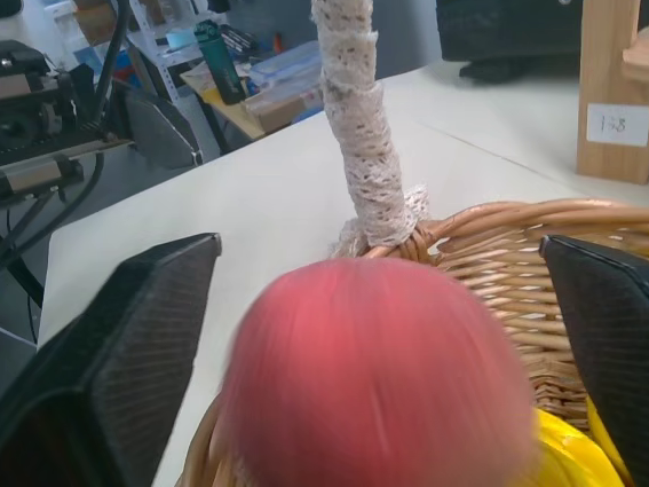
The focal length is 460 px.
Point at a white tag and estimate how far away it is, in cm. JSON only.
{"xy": [617, 124], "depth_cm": 32.2}
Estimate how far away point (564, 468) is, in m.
0.124
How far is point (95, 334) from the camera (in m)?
0.059
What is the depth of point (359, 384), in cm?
7.7
